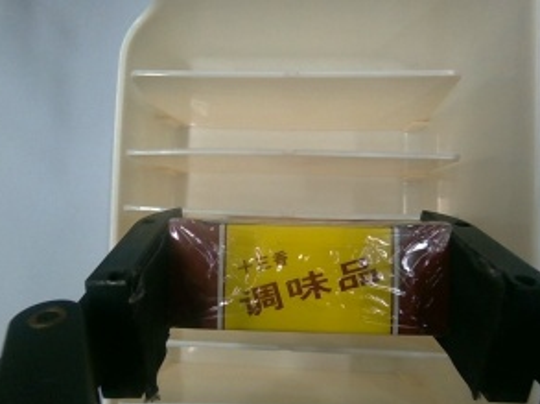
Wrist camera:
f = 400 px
<question>Determine whether the yellow label is narrower than 4.9 centimetres.</question>
<answer>Yes</answer>
<question>What does the yellow label measure lengthwise?</question>
<answer>~3.2 centimetres</answer>
